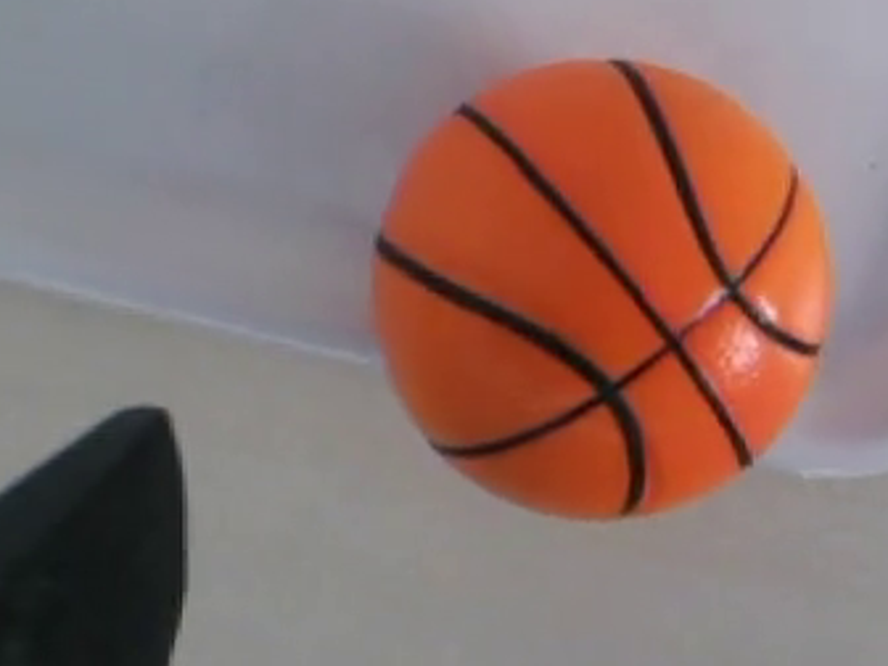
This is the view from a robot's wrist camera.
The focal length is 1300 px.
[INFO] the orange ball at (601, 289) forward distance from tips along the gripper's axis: 2.8 cm.
